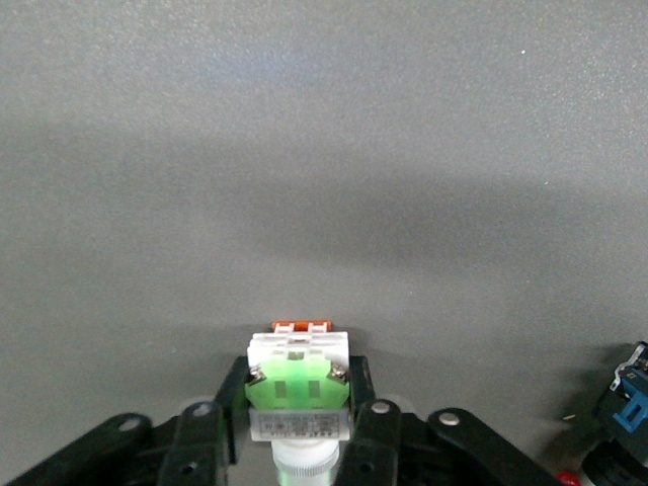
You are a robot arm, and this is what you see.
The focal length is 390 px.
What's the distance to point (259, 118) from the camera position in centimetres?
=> 13.7
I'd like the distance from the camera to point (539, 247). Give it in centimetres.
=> 14.8
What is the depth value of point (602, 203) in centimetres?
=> 14.2
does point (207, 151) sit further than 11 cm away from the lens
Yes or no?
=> yes
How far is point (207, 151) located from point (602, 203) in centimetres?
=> 14.5
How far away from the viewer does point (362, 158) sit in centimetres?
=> 14.0
